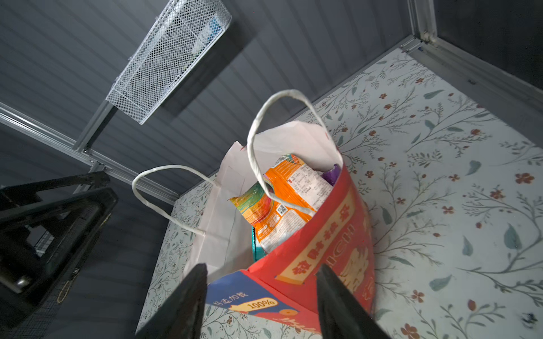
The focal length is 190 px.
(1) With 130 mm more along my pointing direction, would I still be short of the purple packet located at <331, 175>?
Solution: Yes.
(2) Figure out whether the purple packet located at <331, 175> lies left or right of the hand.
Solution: Right.
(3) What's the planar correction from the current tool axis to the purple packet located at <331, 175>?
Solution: Right 88 mm / down 35 mm.
